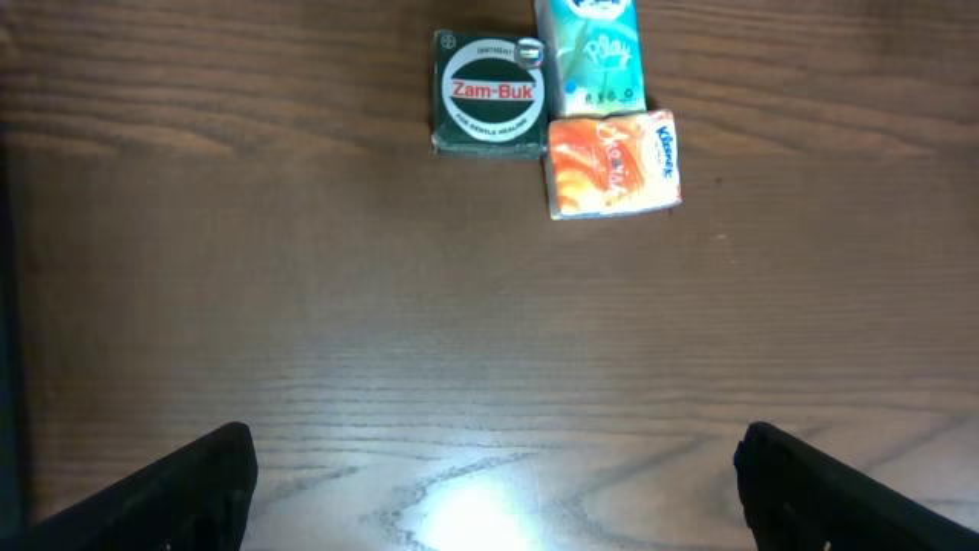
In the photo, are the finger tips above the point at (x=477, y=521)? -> Yes
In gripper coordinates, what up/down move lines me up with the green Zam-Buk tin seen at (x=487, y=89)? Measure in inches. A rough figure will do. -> 2 inches up
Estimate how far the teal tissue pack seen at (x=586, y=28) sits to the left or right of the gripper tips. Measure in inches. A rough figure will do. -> 2 inches to the right
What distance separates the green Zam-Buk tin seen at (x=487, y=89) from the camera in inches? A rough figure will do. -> Roughly 11 inches
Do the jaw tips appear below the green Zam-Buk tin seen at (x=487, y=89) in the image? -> Yes
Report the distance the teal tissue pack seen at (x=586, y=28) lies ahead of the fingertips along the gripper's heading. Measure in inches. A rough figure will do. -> Roughly 9 inches
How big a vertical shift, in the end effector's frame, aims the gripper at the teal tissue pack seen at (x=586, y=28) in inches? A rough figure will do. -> 3 inches up
